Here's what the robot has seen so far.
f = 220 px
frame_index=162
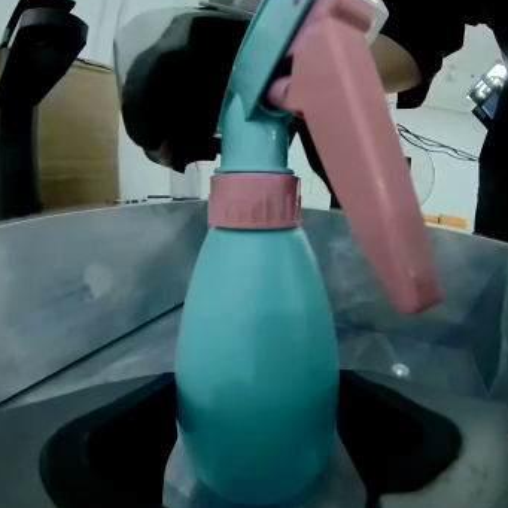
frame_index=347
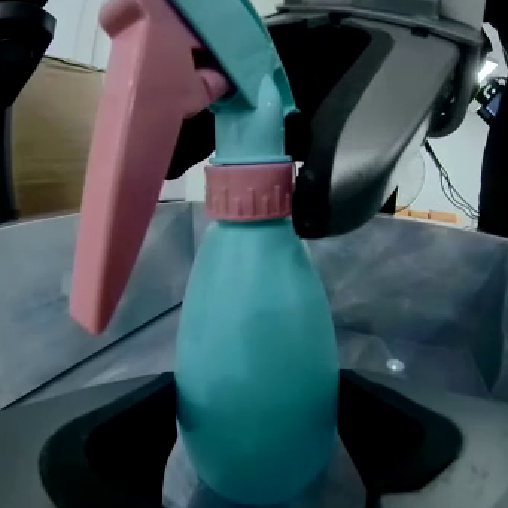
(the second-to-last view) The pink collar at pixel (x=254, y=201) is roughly 1.2 centimetres across.
